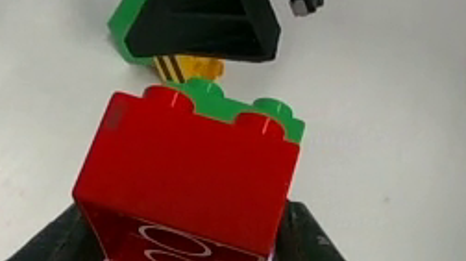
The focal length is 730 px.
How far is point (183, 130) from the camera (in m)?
0.112
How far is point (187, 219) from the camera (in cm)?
10.6
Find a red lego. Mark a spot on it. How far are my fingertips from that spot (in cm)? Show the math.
Where the fingertips would meet: pixel (176, 221), depth: about 14.9 cm
Red lego: pixel (180, 191), depth: about 10.8 cm
Forward = object depth - fingertip depth = 10.8 - 14.9 = -4.1 cm
Right of the fingertips: about 0.2 cm
Down from the fingertips: about -0.9 cm
Distance = sqrt(forward^2 + right^2 + down^2) = sqrt((-4.1)^2 + 0.2^2 + (-0.9)^2) = 4.2 cm
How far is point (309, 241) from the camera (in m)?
0.119
